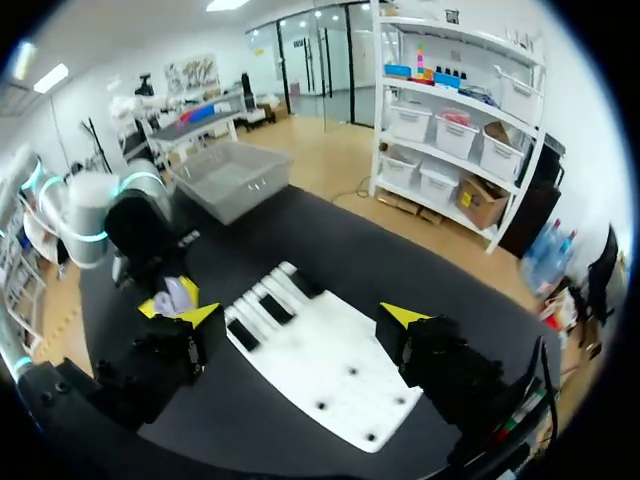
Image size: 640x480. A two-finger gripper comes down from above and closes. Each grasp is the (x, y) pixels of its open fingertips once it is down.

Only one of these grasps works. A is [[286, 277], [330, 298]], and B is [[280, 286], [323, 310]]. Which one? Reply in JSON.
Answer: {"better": "A", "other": "slips"}

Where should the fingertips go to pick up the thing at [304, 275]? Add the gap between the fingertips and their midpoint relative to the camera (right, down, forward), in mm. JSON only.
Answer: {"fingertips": [[296, 298], [317, 279]], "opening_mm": 46, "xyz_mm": [0, 84, 314]}

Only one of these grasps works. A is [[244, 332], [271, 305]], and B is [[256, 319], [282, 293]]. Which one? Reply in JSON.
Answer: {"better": "B", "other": "finger_hits_object"}

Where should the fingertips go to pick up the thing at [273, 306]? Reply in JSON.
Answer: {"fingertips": [[267, 322], [287, 303]]}

